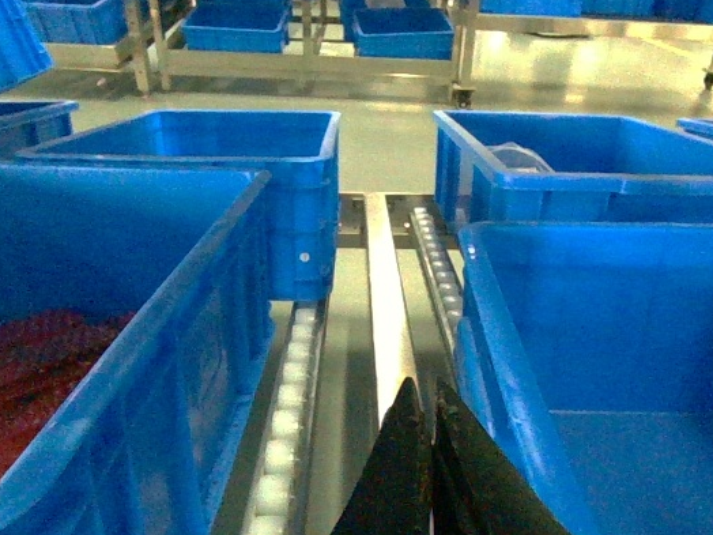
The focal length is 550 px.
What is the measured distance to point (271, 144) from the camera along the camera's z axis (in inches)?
37.19

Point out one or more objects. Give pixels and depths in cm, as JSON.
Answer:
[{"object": "roller conveyor", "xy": [285, 403], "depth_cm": 46.5}]

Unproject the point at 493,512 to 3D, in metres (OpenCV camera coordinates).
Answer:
(0.017, 0.031, 0.067)

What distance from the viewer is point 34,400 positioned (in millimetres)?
420

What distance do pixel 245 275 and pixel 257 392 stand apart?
13.6cm

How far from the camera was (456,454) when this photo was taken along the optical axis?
0.253ft

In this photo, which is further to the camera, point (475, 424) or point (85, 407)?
point (85, 407)

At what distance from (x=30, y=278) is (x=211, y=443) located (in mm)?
334

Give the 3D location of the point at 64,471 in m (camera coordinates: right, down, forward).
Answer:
(-0.089, 0.062, 0.168)

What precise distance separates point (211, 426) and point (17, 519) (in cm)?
21.4

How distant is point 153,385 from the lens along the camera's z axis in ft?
0.81

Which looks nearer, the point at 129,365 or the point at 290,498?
the point at 129,365

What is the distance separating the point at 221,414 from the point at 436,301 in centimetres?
35.0

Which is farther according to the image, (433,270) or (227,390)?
(433,270)

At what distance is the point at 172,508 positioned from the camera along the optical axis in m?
0.28

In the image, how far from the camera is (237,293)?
40.6 centimetres

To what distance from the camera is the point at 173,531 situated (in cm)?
28.3

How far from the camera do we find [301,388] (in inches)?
19.20
